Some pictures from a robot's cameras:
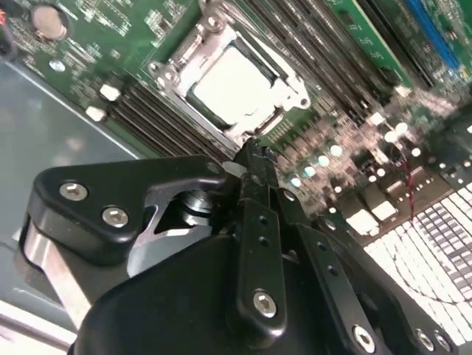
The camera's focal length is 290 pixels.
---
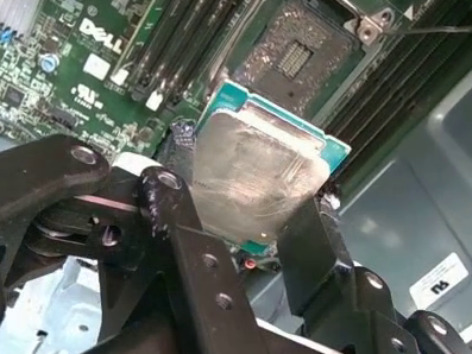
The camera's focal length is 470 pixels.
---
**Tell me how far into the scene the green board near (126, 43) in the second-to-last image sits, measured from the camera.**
about 0.197 meters

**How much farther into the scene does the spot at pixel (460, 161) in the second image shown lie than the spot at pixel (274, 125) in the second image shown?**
about 0.121 meters

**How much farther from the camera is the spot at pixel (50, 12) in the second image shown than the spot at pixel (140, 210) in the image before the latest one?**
0.190 meters

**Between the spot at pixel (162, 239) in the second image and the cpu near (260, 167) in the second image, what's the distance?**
about 0.059 meters

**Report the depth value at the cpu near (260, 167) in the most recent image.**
about 0.145 meters

